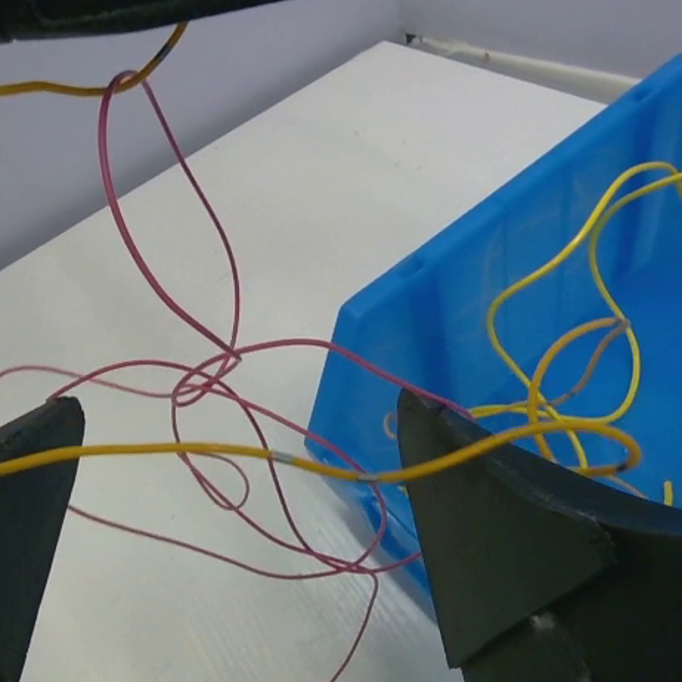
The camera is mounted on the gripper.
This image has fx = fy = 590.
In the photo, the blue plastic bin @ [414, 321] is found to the right of the gripper.
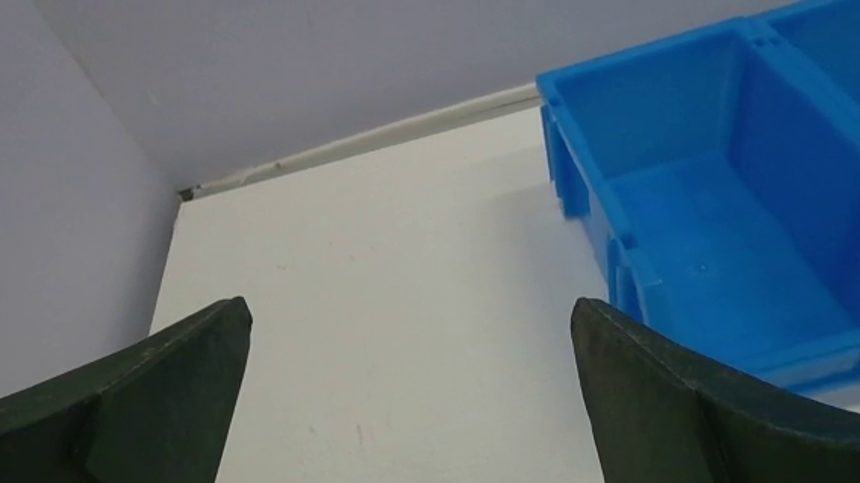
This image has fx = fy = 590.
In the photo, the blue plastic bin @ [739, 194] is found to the right of the gripper.
